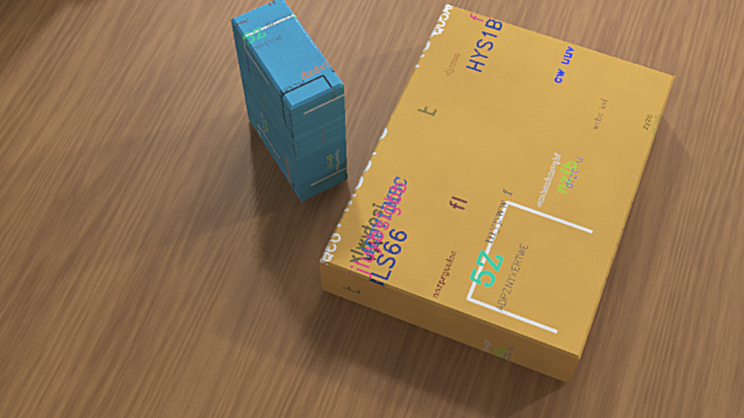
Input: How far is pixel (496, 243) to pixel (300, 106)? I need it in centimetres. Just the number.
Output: 8
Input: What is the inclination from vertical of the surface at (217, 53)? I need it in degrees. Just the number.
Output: 90
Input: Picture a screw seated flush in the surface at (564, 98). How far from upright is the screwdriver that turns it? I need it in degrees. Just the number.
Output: 0
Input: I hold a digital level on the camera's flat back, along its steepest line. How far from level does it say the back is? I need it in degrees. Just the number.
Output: 30
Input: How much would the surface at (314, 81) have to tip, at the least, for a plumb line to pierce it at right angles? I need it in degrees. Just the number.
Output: 0
